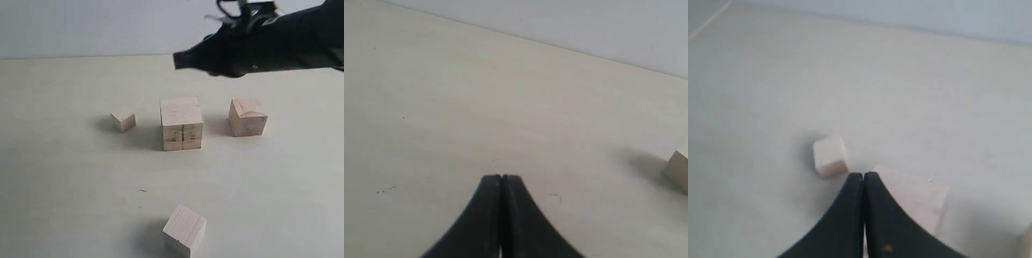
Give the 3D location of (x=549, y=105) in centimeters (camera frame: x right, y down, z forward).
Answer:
(4.9, -3.5, 49.9)

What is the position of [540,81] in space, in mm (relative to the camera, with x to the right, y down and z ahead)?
(39, -77, 549)

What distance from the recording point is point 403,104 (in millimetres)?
428

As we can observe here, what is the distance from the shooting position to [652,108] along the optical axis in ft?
1.830

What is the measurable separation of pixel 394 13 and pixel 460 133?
35.6 cm

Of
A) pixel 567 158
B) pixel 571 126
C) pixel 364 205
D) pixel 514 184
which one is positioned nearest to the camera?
pixel 514 184

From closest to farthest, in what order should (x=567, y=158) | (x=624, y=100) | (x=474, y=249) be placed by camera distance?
(x=474, y=249), (x=567, y=158), (x=624, y=100)

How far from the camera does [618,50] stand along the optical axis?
25.92 inches

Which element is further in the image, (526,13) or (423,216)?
(526,13)

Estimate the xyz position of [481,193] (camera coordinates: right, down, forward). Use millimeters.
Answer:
(-10, 19, 100)

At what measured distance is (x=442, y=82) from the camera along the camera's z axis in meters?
0.485

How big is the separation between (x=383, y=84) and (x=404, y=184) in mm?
178

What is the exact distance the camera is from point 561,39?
659 mm

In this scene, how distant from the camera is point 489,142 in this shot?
16.09 inches

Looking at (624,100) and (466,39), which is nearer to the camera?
(624,100)

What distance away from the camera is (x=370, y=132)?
14.90 inches

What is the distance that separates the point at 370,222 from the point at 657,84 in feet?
1.745

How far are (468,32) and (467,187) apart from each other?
380 millimetres

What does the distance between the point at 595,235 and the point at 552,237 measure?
279 mm

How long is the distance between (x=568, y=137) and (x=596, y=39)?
0.281 meters

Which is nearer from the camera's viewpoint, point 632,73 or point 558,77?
point 558,77

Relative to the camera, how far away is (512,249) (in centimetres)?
7.7

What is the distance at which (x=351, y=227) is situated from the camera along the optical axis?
29.0 cm
